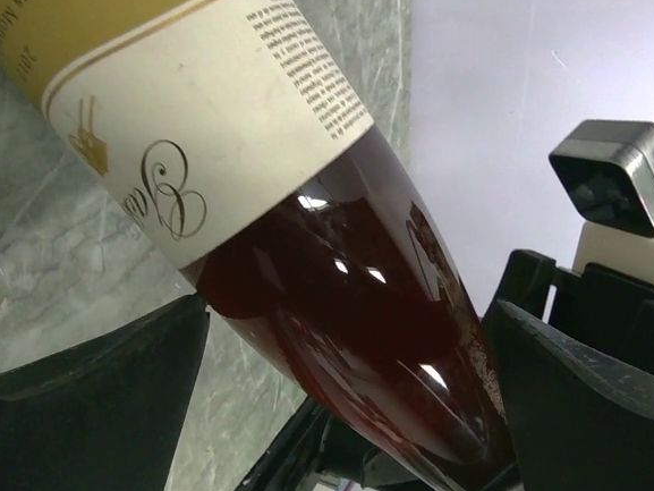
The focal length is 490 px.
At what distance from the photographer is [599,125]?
0.19 meters

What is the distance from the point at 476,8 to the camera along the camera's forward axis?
19.14 inches

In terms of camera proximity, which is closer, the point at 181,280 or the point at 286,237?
the point at 286,237

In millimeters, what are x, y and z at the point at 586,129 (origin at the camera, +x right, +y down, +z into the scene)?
(107, -48, 193)

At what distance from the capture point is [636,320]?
6.18 inches

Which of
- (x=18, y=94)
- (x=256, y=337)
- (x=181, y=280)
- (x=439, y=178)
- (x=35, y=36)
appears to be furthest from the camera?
(x=439, y=178)

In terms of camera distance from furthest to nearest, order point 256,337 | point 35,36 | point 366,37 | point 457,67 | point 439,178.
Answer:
point 439,178 > point 457,67 > point 366,37 > point 256,337 > point 35,36

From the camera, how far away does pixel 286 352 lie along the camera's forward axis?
136mm

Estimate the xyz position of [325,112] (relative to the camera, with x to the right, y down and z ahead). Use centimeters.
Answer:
(0.0, -3.3, 12.3)

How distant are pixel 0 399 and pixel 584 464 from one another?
0.09 m

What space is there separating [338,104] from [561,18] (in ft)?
1.44

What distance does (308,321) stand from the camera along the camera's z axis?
0.423ft

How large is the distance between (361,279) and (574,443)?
6.1 cm

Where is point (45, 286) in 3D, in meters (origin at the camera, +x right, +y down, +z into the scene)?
(-0.102, 0.015, 0.187)

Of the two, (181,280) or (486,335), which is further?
(181,280)

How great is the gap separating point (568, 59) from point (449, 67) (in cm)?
12.0

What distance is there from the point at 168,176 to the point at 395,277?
0.06m

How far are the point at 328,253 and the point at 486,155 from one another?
0.47m

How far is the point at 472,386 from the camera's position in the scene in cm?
14.5

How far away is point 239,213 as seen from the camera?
0.12m

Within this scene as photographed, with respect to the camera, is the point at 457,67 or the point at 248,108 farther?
the point at 457,67

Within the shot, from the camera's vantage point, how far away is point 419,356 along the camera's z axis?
13.5 cm

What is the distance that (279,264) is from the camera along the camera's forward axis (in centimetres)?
12.3
